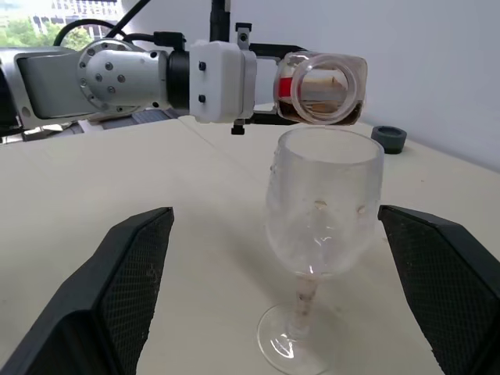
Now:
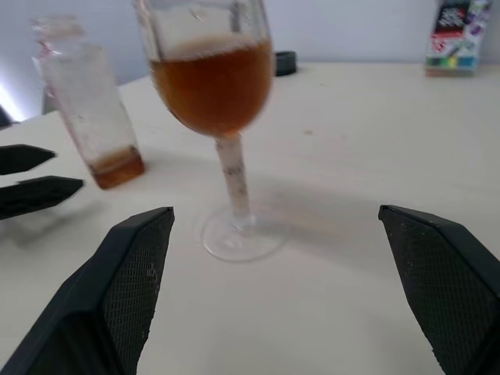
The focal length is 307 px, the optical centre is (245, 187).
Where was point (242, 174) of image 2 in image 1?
[311, 301]
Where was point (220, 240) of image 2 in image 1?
[273, 339]
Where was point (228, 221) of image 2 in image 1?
[285, 321]
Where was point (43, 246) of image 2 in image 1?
hidden
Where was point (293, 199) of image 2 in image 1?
[348, 324]
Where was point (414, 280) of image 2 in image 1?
on the gripper
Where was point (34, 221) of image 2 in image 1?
hidden
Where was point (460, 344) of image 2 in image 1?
on the gripper
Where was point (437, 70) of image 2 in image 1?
out of view
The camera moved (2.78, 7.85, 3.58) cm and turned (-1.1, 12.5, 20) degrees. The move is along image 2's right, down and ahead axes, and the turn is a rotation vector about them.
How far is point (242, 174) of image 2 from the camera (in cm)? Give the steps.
Same point in image 1: (311, 301)
Lens distortion: small
Without the rotation = (311, 301) rotated by (1.1, -12.5, -20) degrees = (276, 274)
Parallax in y = 274 - 174 = 100 px
Pixels from centre = 274 - 187 = 87 px
Depth = (focal length × move down - pixels from centre × move ahead) / parallax = (307 × 7.85 - 87 × 3.58) / 100 = (2409.95 - 311.46) / 100 = 2098.49 / 100 = 21.0 cm
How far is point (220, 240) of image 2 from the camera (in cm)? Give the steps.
Same point in image 1: (273, 339)
Lens distortion: small
Without the rotation = (273, 339) rotated by (1.1, -12.5, -20) degrees = (256, 323)
Parallax in y = 323 - 240 = 83 px
Pixels from centre = 323 - 187 = 136 px
Depth = (focal length × move down - pixels from centre × move ahead) / parallax = (307 × 7.85 - 136 × 3.58) / 83 = (2409.95 - 486.88) / 83 = 1923.07 / 83 = 23.2 cm
